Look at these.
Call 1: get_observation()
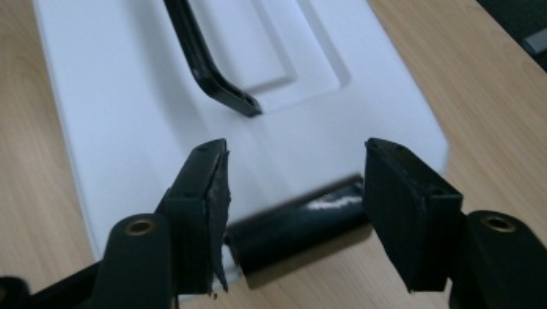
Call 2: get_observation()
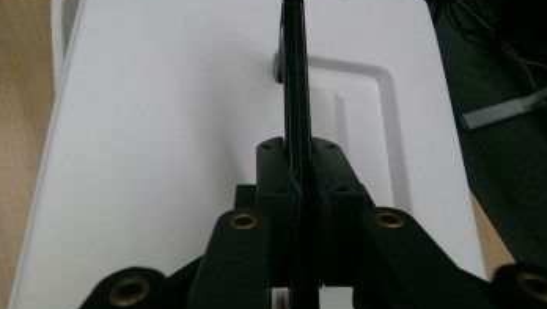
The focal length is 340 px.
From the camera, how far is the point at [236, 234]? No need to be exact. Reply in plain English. From where the picture was taken, the point at [236, 234] is about 3 inches away.
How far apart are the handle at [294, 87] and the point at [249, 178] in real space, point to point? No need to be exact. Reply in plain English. From the handle at [294, 87] to the point at [249, 178] it is 3 inches.
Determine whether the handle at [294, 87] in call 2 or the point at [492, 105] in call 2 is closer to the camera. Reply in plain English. Of the handle at [294, 87] in call 2 and the point at [492, 105] in call 2, the lower depth value goes to the handle at [294, 87] in call 2.
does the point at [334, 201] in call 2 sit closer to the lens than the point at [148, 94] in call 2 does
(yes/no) yes
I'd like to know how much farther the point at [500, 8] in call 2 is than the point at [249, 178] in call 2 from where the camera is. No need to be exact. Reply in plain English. The extra depth of the point at [500, 8] in call 2 over the point at [249, 178] in call 2 is 55 inches.
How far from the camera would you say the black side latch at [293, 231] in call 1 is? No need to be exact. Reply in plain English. The camera is separated from the black side latch at [293, 231] in call 1 by 6 inches.
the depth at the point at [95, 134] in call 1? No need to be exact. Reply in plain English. Seen from the camera, the point at [95, 134] in call 1 lies at a depth of 6 inches.
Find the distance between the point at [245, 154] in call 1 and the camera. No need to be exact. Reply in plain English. The distance from the camera to the point at [245, 154] in call 1 is 6 inches.
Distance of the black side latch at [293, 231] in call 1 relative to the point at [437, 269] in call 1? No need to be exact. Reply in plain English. The distance from the point at [437, 269] in call 1 to the black side latch at [293, 231] in call 1 is 3 inches.
